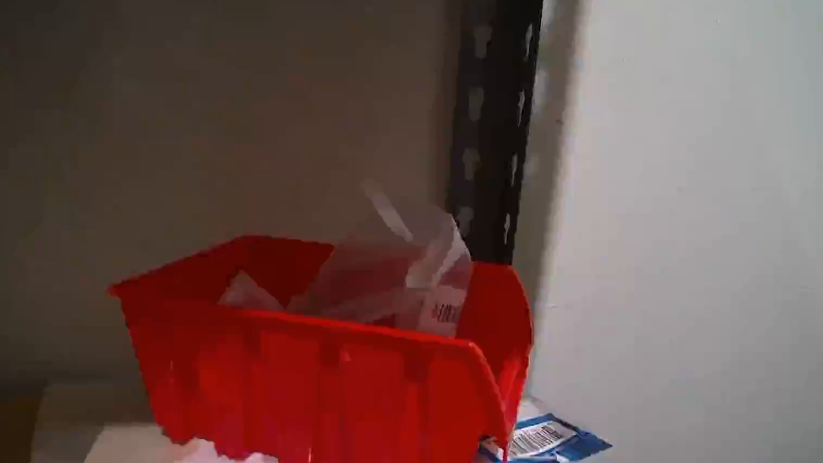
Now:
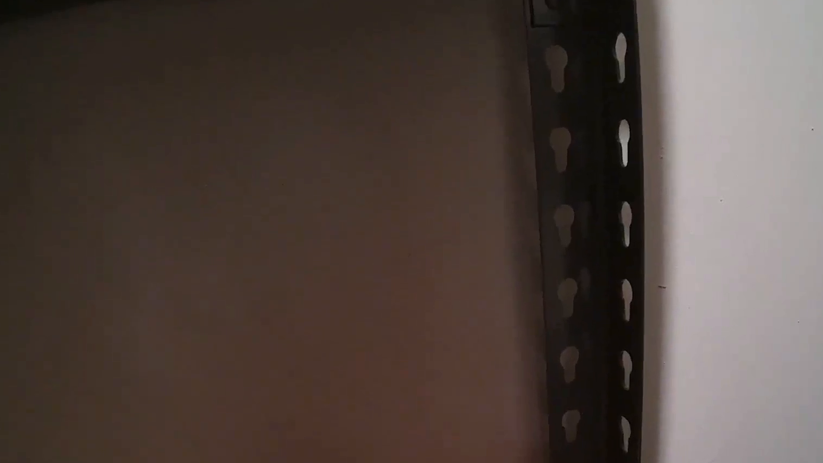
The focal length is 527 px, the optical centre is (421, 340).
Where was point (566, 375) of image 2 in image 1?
[466, 172]
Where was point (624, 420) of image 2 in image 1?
[508, 216]
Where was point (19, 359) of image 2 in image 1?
[19, 75]
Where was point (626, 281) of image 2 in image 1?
[523, 92]
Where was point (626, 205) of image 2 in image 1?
[531, 26]
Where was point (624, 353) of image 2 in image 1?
[514, 156]
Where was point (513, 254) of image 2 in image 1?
[438, 59]
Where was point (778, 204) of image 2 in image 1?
[674, 77]
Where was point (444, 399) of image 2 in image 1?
[363, 176]
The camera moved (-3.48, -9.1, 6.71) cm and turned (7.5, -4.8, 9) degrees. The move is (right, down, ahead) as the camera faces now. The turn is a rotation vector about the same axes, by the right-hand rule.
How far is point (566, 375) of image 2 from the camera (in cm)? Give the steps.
Same point in image 1: (466, 172)
Lens distortion: small
With the camera's turn undone = (466, 172) rotated by (-7.5, 4.8, -9) degrees = (488, 236)
Parallax in y = 236 - 375 = -139 px
Pixels from centre = 236 - 340 = -104 px
Depth = (focal length * move down - pixels from centre * move ahead) / parallax = (527 * (-9.1) - (-104) * 6.71) / (-139) = (-4795.7 - (-697.84)) / (-139) = -4097.86 / (-139) = 29.5 cm
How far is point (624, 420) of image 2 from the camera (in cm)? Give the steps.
Same point in image 1: (508, 216)
Lens distortion: small
With the camera's turn undone = (508, 216) rotated by (-7.5, 4.8, -9) degrees = (536, 270)
Parallax in y = 270 - 420 = -150 px
Pixels from centre = 270 - 340 = -70 px
Depth = (focal length * move down - pixels from centre * move ahead) / parallax = (527 * (-9.1) - (-70) * 6.71) / (-150) = (-4795.7 - (-469.7)) / (-150) = -4326 / (-150) = 28.8 cm
